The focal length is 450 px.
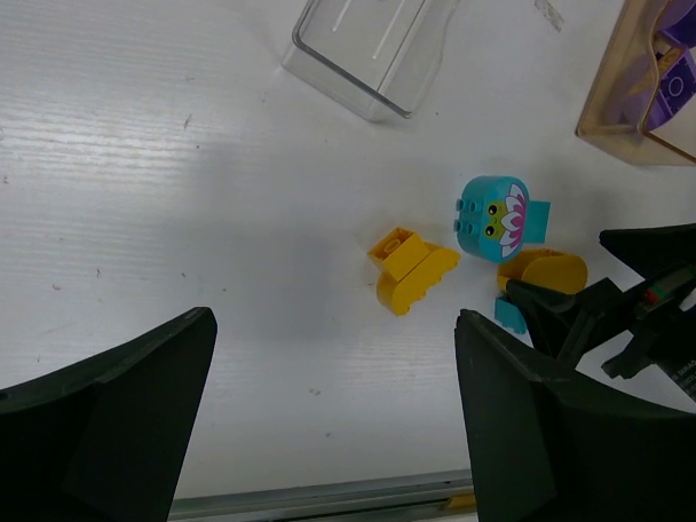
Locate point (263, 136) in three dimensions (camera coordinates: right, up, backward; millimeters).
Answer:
(-55, 82, -297)

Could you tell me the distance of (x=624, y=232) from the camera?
338 mm

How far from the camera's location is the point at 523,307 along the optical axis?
0.331 m

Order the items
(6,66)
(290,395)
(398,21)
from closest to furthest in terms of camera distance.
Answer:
(6,66)
(398,21)
(290,395)

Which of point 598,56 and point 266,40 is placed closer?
point 266,40

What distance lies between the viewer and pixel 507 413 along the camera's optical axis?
0.305 ft

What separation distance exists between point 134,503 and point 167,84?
24.8 cm

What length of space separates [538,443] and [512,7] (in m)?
0.346

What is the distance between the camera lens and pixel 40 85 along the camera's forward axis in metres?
0.256

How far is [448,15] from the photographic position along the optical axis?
1.043 ft

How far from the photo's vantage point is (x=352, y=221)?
32.6 cm

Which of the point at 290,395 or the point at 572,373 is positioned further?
the point at 290,395

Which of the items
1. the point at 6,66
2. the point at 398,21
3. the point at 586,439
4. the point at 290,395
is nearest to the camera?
the point at 586,439

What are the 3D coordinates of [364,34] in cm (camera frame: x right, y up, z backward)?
(1.1, 15.2, -30.4)

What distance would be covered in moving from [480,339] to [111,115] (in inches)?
10.16

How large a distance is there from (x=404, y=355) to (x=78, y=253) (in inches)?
9.61

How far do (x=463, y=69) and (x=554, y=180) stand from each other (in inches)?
4.74

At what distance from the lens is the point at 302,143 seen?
306mm

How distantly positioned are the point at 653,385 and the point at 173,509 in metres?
0.463

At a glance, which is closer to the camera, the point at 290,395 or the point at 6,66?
the point at 6,66

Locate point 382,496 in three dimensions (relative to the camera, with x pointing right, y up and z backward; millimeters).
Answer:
(30, -203, -382)

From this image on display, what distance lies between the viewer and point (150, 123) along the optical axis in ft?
0.906

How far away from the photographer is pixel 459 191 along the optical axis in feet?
1.139
